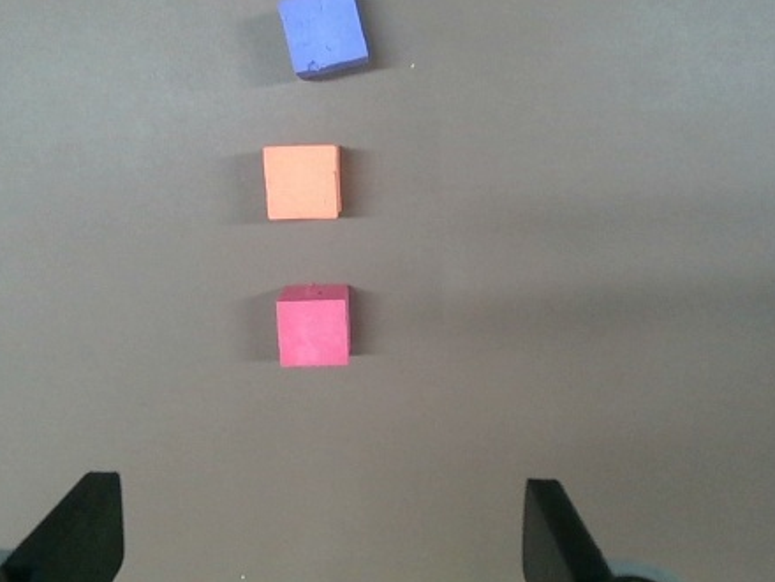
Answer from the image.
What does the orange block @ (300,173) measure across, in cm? 6.0
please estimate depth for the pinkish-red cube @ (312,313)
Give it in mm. 589
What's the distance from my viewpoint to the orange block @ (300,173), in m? 0.563
